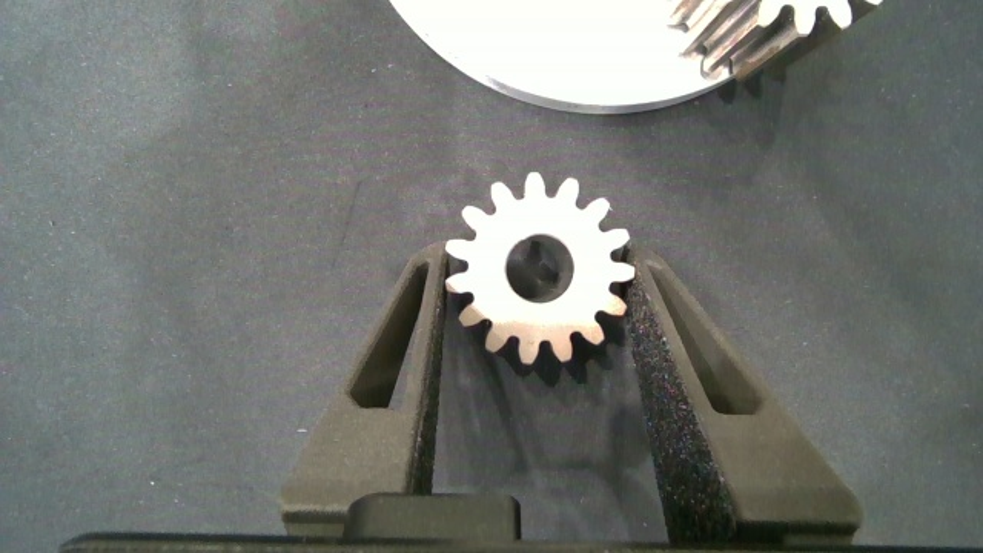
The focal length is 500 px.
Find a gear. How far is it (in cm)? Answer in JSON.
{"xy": [541, 217], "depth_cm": 11.5}
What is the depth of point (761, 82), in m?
0.139
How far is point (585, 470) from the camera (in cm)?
13.8
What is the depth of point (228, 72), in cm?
13.3
